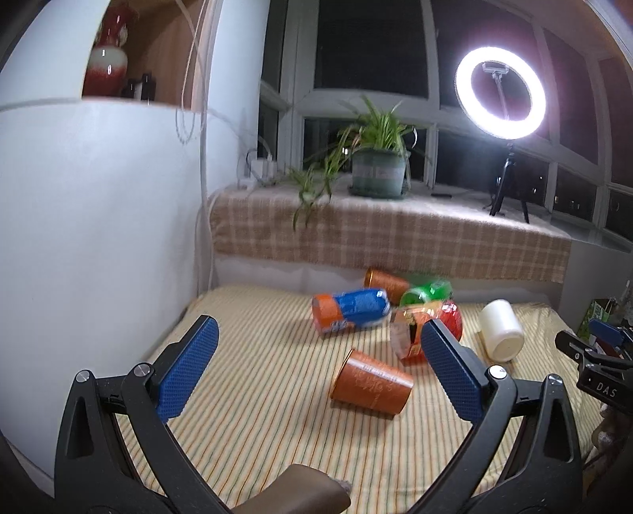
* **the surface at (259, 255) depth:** 20.3 inches
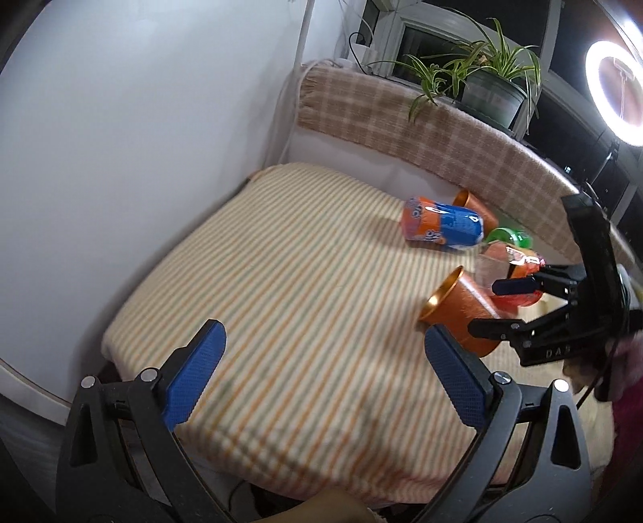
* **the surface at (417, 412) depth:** 6.8 inches
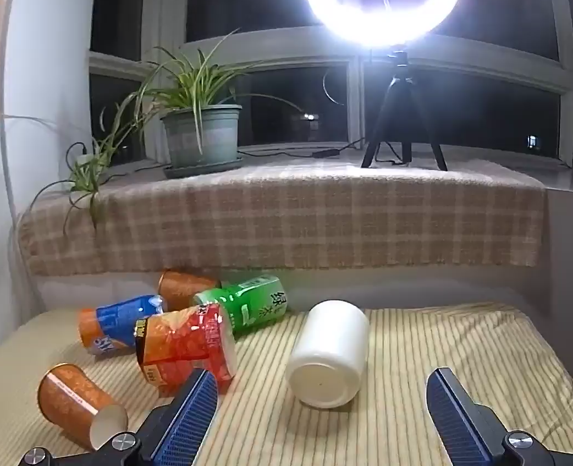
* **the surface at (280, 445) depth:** 9.8 inches
